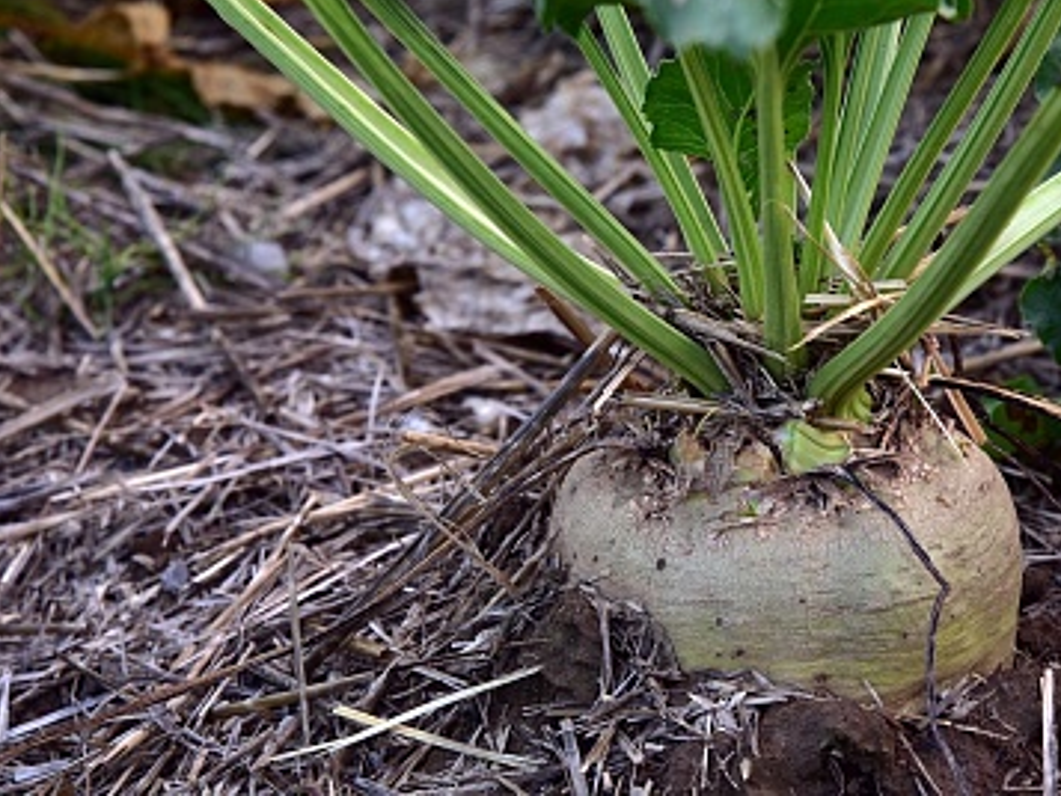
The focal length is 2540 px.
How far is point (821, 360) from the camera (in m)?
0.67
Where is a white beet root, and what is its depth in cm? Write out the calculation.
Pixel: (809, 565)
Opposite edges: (560, 547), (1017, 589)
Span in pixels = √((1017 − 560)² + (589 − 547)²) = 459 px
Actual span ≈ 11.9 cm
Distance from the camera = focal length × actual span ÷ span in pixels = 2540 × 11.9 ÷ 459 = 65.9 cm
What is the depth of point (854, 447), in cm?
66.8
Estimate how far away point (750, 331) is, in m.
0.67
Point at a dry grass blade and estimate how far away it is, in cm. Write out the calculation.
Pixel: (405, 717)
Opposite edges: (277, 758), (539, 669)
Span in pixels = √((539 − 277)² + (758 − 669)²) = 277 px
Actual span ≈ 7.6 cm
Distance from the camera = focal length × actual span ÷ span in pixels = 2540 × 7.6 ÷ 277 = 69.7 cm
